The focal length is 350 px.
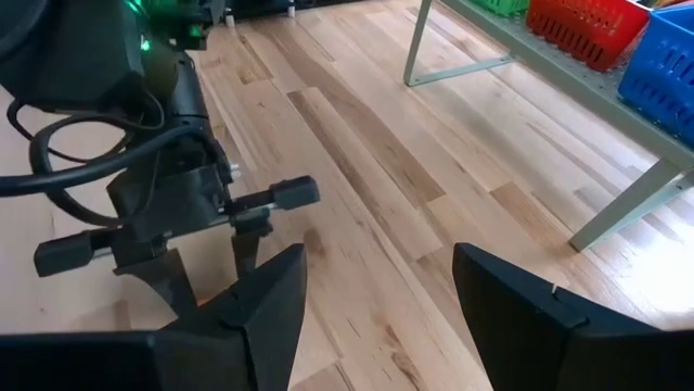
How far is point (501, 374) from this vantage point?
0.260 feet

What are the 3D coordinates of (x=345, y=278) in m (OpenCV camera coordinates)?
(-0.008, 0.073, 0.304)

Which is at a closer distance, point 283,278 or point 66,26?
point 283,278

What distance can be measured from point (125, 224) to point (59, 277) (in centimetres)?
16.6

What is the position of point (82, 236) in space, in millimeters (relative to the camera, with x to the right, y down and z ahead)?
(-173, 27, 220)

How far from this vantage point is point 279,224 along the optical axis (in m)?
0.334

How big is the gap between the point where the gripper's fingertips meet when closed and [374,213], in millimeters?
243

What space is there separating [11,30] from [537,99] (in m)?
0.555

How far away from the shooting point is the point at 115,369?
1.39 inches

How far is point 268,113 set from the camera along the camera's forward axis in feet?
1.426

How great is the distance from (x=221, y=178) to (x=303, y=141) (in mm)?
211

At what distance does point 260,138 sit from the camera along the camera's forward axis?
40.5 centimetres

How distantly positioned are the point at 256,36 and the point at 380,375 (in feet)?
1.681

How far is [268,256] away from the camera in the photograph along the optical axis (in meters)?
0.310

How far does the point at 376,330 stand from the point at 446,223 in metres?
0.132

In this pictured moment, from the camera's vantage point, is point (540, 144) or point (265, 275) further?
point (540, 144)

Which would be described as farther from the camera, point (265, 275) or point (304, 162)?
point (304, 162)

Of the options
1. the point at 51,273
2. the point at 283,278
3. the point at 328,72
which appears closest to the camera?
the point at 283,278

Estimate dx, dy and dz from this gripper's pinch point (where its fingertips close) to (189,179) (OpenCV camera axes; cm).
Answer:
(-9.8, -2.6, 7.5)

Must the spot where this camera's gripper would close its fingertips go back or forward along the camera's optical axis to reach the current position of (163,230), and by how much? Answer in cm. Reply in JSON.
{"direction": "forward", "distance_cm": 7.6}

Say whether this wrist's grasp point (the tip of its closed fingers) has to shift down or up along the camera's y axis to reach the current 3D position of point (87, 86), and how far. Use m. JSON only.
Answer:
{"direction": "up", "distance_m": 0.065}

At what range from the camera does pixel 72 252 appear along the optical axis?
0.215 metres

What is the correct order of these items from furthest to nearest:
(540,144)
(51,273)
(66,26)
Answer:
1. (540,144)
2. (51,273)
3. (66,26)

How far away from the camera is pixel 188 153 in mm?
194

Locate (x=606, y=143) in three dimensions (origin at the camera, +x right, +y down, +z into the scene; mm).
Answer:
(332, -67, 459)

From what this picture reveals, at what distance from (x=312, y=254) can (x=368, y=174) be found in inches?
4.54

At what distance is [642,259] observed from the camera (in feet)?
1.137
